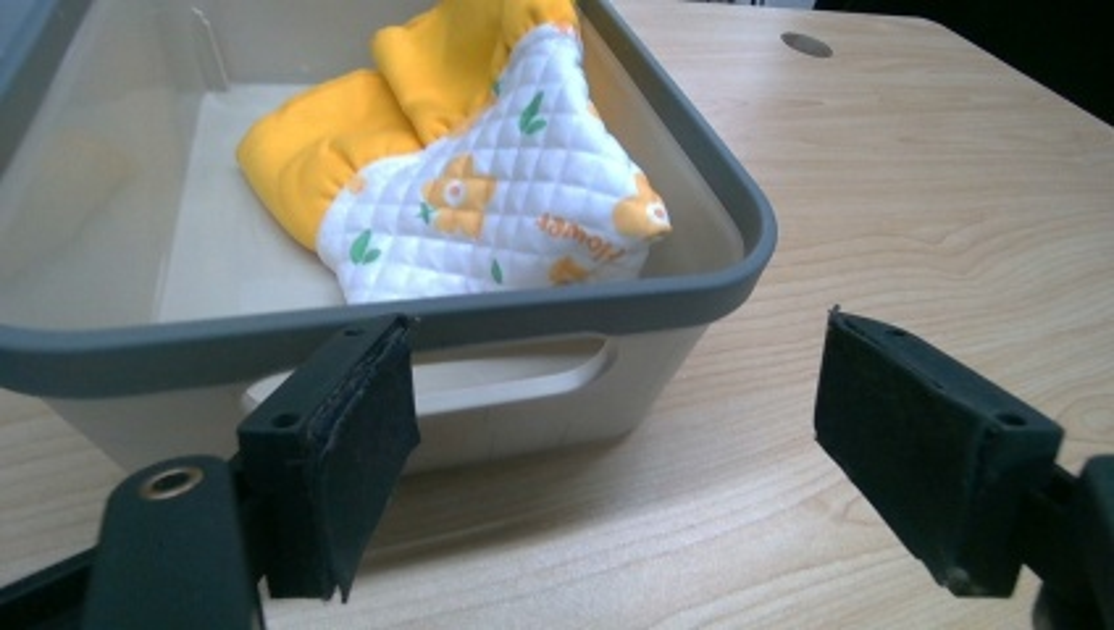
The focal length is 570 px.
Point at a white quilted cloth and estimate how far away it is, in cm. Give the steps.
Position in the image: (521, 208)
Edge pixels: (340, 277), (614, 138)
Apparent size = sqrt((614 - 340)^2 + (277 - 138)^2) = 307 px
Physical size ≈ 11.1 cm
Depth = focal length * physical size / apparent size = 570 * 11.1 / 307 = 20.6 cm
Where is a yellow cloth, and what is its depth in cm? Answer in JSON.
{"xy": [369, 116], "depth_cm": 24.8}
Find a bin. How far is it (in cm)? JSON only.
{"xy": [169, 303], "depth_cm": 21.0}
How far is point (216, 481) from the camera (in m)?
0.061
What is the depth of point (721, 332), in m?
0.253
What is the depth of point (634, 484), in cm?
19.7
